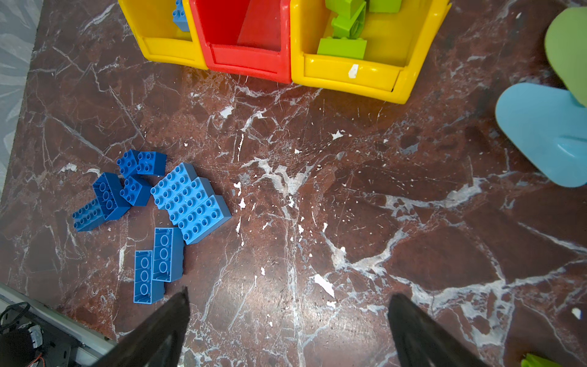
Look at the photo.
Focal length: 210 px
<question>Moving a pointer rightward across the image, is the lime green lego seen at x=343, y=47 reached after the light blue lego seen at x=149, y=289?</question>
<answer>Yes</answer>
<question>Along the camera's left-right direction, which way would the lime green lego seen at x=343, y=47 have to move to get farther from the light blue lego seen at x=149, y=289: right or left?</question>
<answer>Right</answer>
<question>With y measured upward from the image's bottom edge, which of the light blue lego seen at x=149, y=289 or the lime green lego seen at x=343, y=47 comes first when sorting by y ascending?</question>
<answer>The light blue lego</answer>
